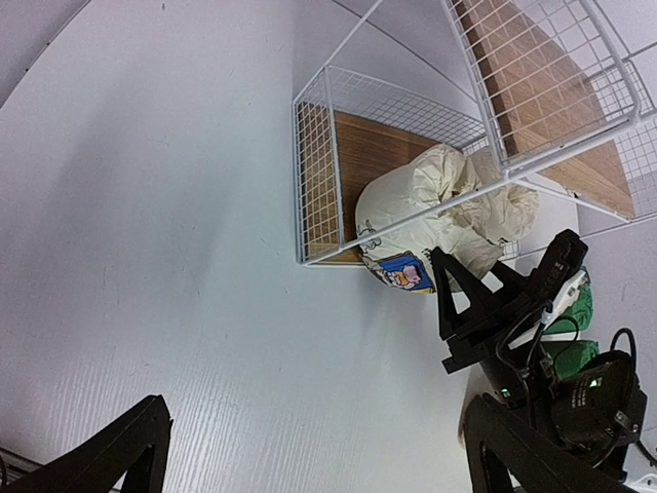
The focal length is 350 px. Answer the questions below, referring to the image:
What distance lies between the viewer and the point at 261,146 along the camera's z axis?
1.202 feet

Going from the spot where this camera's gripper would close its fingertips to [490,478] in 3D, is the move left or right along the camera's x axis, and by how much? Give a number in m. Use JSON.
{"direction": "right", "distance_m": 0.048}

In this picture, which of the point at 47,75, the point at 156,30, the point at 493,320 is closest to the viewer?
the point at 493,320

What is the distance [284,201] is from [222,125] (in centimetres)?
10.7

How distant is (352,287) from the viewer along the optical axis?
38.2cm

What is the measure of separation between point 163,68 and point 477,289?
1.259 ft

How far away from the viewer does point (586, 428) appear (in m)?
0.165

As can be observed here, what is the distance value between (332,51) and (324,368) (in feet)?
1.368

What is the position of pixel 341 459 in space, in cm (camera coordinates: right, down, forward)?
(2.4, 23.8, 32.9)

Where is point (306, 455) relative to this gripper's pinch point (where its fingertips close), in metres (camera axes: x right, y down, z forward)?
(-0.013, 0.168, 0.220)

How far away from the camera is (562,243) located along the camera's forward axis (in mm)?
197

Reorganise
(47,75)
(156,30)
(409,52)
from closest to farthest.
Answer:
(47,75), (156,30), (409,52)

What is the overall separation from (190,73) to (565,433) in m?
0.487

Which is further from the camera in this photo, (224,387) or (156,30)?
(156,30)

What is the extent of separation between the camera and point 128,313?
0.270m

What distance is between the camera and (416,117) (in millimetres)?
498

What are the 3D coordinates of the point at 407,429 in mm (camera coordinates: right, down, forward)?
(107, 231, 376)

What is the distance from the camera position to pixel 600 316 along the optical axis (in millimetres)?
651

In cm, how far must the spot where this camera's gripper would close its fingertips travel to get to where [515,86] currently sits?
19.3

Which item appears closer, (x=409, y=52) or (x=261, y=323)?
(x=261, y=323)

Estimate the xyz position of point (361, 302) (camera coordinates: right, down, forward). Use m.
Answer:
(0.047, 0.069, 0.383)

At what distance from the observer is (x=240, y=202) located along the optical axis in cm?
34.2

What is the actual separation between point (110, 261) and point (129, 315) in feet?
0.168

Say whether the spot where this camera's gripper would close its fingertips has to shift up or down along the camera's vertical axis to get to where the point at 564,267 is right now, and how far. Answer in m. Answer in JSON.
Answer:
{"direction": "up", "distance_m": 0.035}

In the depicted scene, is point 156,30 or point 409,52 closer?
point 156,30

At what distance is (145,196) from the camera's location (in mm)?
297

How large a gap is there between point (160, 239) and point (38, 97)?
20.9cm
